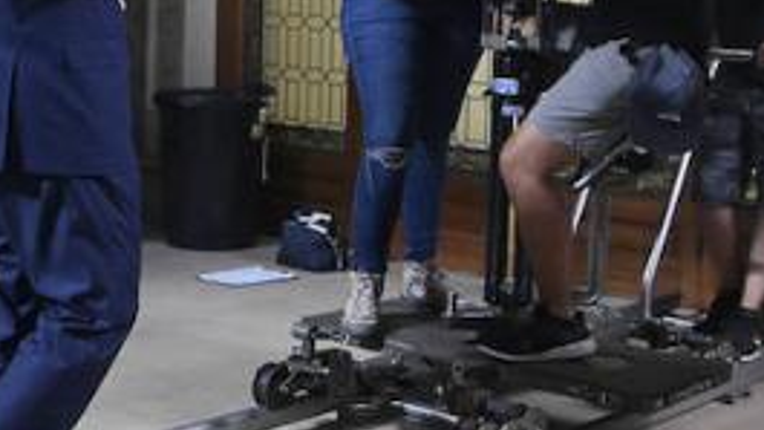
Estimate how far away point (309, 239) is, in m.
5.47
